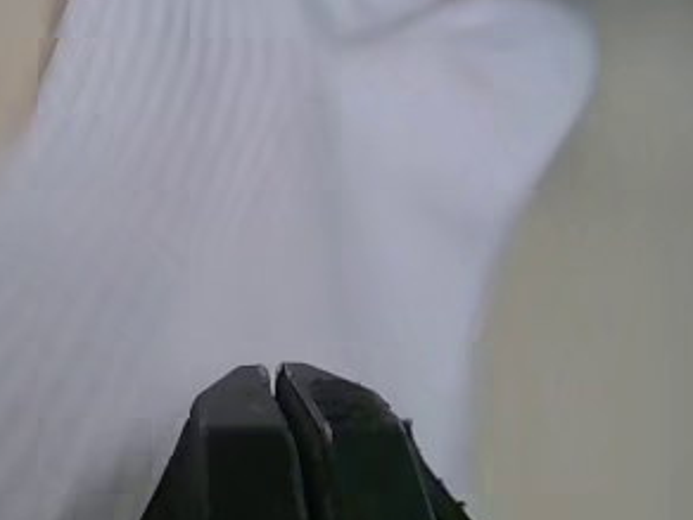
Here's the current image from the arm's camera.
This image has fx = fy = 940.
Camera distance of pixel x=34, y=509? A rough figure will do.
~9 cm
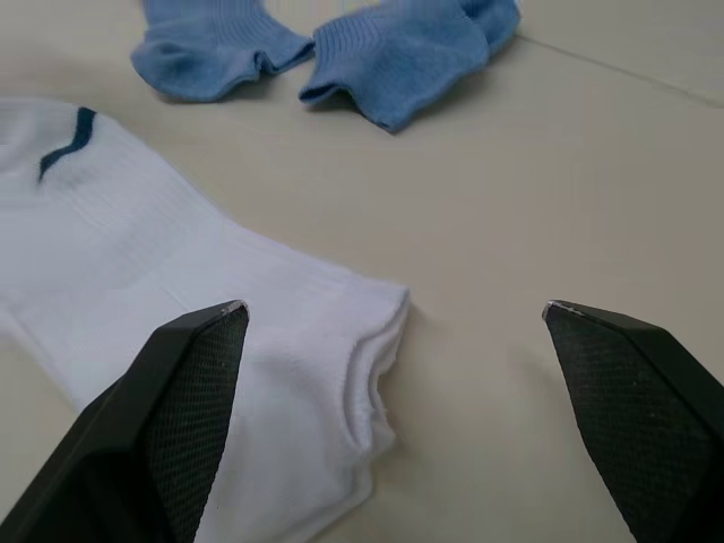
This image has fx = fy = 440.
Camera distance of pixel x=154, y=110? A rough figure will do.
~25 cm
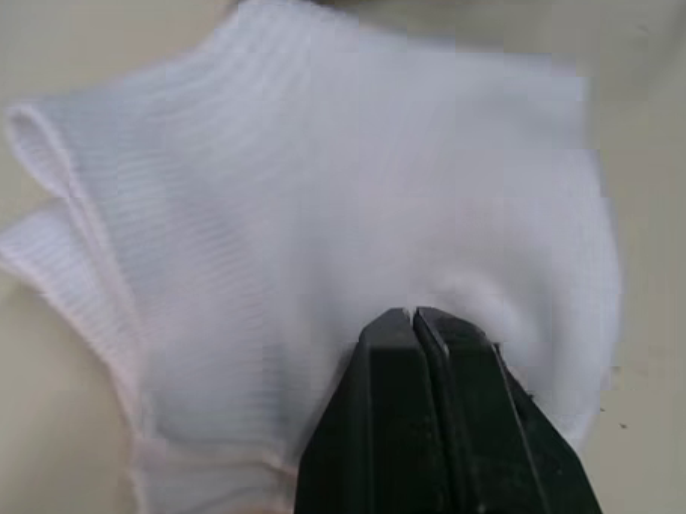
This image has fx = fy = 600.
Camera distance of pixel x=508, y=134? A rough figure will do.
~12 cm
